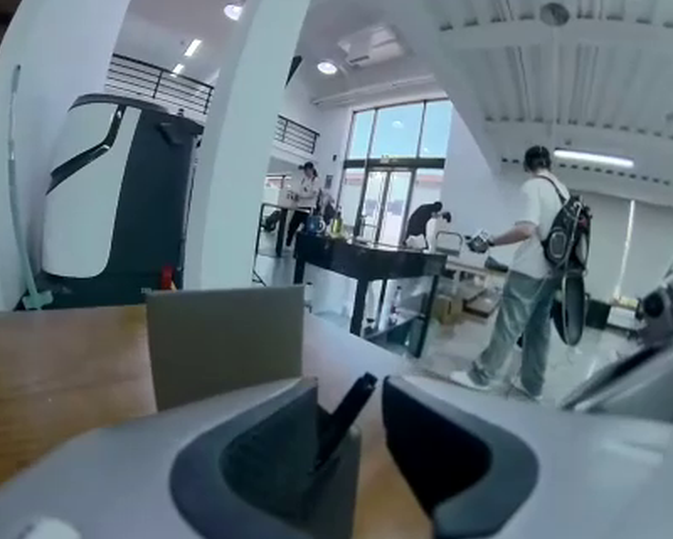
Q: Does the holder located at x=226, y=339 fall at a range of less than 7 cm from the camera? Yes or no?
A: no
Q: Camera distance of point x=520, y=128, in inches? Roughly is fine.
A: It's 107 in away.
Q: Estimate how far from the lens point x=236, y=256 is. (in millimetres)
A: It's about 901 mm away.
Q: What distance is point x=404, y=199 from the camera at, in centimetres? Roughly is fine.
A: Close to 585 cm.
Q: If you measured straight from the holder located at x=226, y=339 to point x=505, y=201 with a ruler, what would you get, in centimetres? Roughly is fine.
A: Close to 562 cm.
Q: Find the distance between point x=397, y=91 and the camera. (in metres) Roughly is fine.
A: That's 5.13 m.
